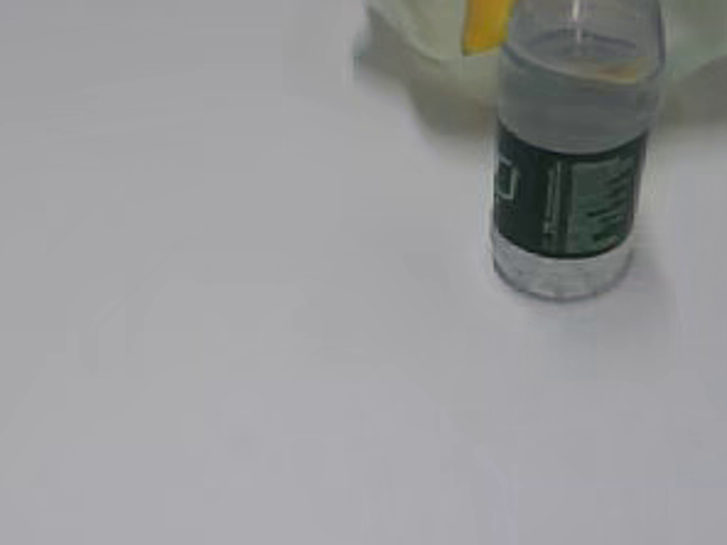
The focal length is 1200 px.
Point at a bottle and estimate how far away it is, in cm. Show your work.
Position in the image: (583, 57)
Endpoints: (499, 75), (658, 82)
Apparent span = sqrt((658 - 499)^2 + (82 - 75)^2) = 159 px
True span ≈ 5.6 cm
Distance from the camera = focal length * true span / apparent span = 1200 * 5.6 / 159 = 42.3 cm
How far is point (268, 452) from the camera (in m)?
0.446
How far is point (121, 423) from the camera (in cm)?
45.8
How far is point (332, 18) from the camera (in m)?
0.641
